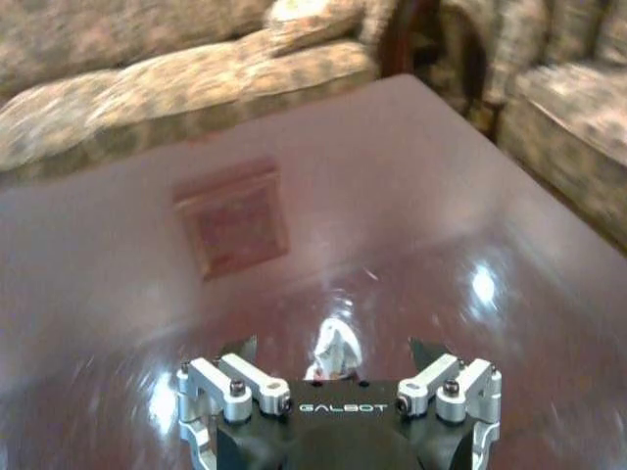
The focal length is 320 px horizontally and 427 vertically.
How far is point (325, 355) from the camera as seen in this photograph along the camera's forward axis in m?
0.388

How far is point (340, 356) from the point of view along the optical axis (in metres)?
0.386
